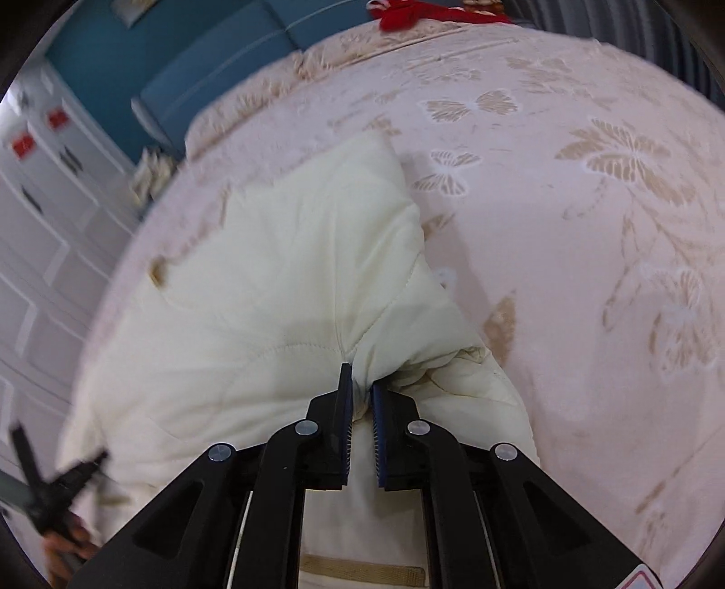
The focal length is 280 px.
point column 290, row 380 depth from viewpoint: 6 in
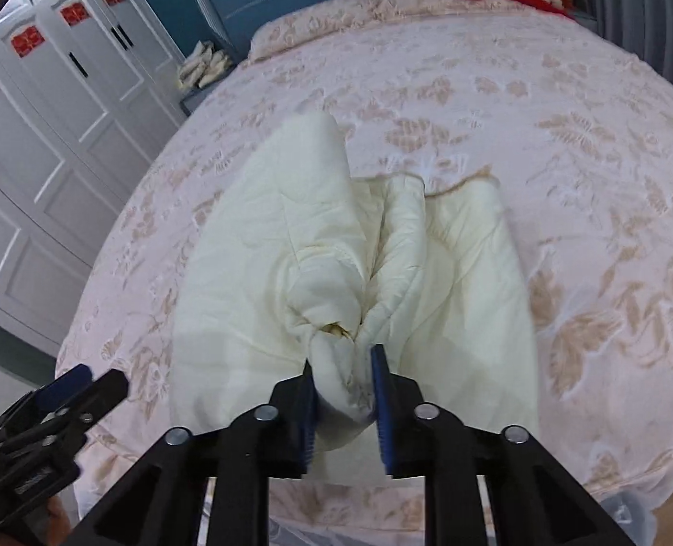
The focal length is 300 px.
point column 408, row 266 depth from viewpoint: 7 in
